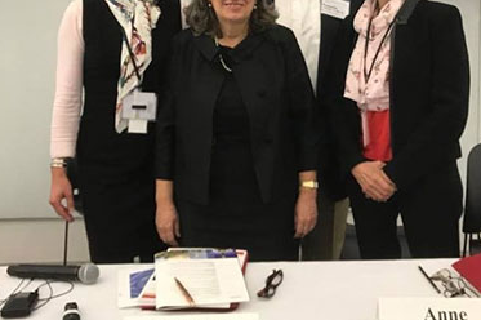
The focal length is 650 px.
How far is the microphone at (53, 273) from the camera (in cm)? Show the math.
Edges: (7, 273), (99, 273)
Actual size across the view ≈ 21.2 cm
Apparent size = 99 - 7 = 92 px
Distance from the camera = focal length * actual size / apparent size = 650 * 21.2 / 92 = 149.8 cm
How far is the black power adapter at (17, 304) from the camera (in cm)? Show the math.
Edges: (2, 306), (37, 303)
Actual size across the view ≈ 7.3 cm
Apparent size = sqrt((37 - 2)^2 + (306 - 303)^2) = 35 px
Distance from the camera = focal length * actual size / apparent size = 650 * 7.3 / 35 = 135.6 cm
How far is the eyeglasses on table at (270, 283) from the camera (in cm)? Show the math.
Edges: (281, 269), (262, 298)
Actual size across the view ≈ 7.9 cm
Apparent size = sqrt((281 - 262)^2 + (298 - 269)^2) = 35 px
Distance from the camera = focal length * actual size / apparent size = 650 * 7.9 / 35 = 146.7 cm
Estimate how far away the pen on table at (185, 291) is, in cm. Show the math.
Edges: (175, 277), (194, 305)
Actual size across the view ≈ 6.8 cm
Apparent size = sqrt((194 - 175)^2 + (305 - 277)^2) = 34 px
Distance from the camera = focal length * actual size / apparent size = 650 * 6.8 / 34 = 130.0 cm
